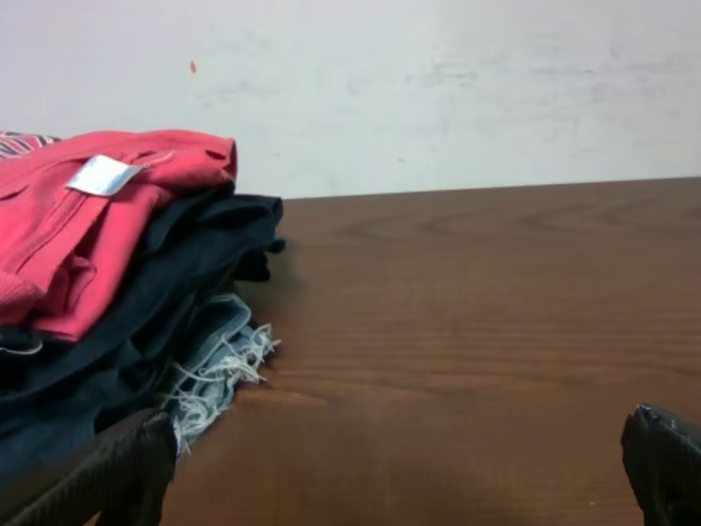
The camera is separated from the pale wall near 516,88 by 53 cm.
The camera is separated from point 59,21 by 54 cm.
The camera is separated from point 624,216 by 50 cm.
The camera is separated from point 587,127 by 55 cm.
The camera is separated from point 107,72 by 56 cm.
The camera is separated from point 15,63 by 56 cm.
